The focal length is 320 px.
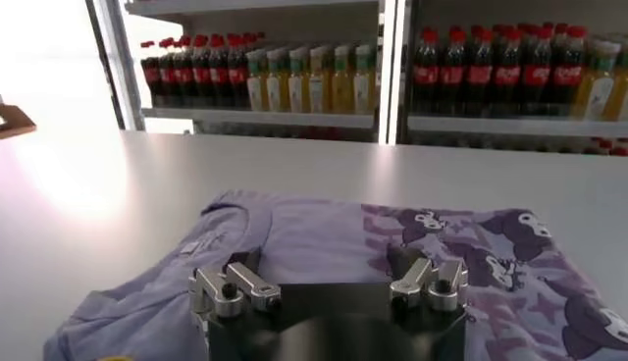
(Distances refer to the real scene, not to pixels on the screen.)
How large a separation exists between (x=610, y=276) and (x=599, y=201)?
133mm

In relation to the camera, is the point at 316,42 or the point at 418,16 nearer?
the point at 418,16

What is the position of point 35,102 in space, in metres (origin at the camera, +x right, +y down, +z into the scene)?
(-1.939, -0.547, 2.194)

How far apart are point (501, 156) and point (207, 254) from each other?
41.4 cm

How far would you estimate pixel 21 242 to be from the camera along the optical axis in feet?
0.931

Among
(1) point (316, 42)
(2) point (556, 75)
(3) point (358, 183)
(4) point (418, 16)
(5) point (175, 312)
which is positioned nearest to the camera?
(5) point (175, 312)

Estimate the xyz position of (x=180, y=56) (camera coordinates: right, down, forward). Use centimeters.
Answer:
(-47.9, -43.8, 111.4)

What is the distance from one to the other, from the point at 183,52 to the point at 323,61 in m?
0.512

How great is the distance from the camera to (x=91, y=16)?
1.032m

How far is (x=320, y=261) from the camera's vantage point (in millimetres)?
235

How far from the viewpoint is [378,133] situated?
0.901 meters

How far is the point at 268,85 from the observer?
1.061 metres

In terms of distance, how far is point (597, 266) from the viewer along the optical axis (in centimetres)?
23.8

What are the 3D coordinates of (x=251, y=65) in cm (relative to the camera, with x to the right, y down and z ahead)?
(-21.7, -38.5, 105.8)

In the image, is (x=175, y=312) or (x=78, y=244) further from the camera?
(x=78, y=244)

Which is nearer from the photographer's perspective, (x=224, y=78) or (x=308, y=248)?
(x=308, y=248)

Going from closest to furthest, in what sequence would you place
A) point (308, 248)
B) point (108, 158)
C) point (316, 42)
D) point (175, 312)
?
point (175, 312) → point (308, 248) → point (108, 158) → point (316, 42)

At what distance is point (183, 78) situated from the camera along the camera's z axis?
1.136 meters

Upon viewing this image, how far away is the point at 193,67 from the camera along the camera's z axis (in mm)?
1110

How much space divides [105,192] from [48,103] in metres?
2.444

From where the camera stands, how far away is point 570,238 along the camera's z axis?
10.60 inches

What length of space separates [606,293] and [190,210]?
348mm

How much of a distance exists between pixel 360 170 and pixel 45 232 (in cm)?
33.9
